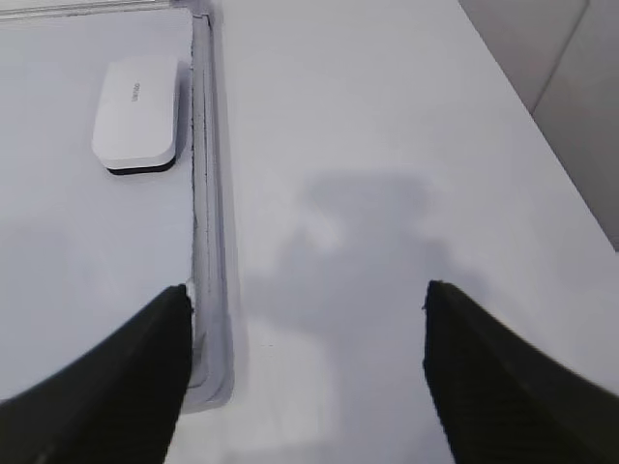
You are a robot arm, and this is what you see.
Q: what is distance of pixel (248, 434) to the camera
A: 0.283 m
Q: what depth is pixel (290, 65) at
A: 0.491 m
Q: How much is the distance from pixel (321, 330) to pixel (473, 116)?
A: 0.258 m
Q: How much is the distance from pixel (460, 25) to pixel (233, 447)?
A: 0.483 m
Q: Pixel (321, 330) vs pixel (460, 25): is the first one farther from the camera? (yes/no)
A: no
